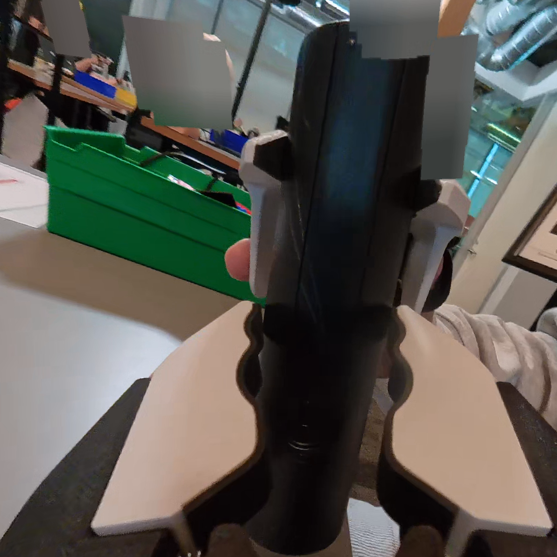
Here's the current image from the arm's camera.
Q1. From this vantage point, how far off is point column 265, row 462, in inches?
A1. Its depth is about 2.9 inches.

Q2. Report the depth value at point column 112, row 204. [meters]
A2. Its depth is about 0.438 meters.

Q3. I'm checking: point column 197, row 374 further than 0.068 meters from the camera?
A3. yes

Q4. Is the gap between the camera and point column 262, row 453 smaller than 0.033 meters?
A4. no

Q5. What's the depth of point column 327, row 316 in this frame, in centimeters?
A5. It's 11.9 centimeters away.

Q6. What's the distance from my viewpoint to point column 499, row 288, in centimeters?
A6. Roughly 284.2 centimeters from the viewpoint.

